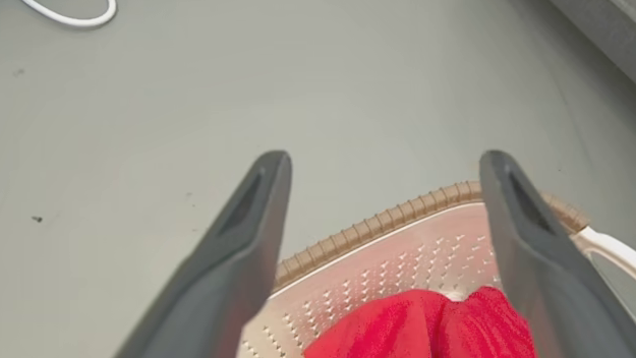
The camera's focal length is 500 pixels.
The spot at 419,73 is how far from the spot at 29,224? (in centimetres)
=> 36.7 centimetres
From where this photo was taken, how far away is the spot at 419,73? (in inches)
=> 19.4 inches
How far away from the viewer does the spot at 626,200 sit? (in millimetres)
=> 416 millimetres
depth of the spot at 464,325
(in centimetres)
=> 30.1 centimetres
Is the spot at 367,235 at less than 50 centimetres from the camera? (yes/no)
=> yes
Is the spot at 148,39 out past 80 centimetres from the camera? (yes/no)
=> no
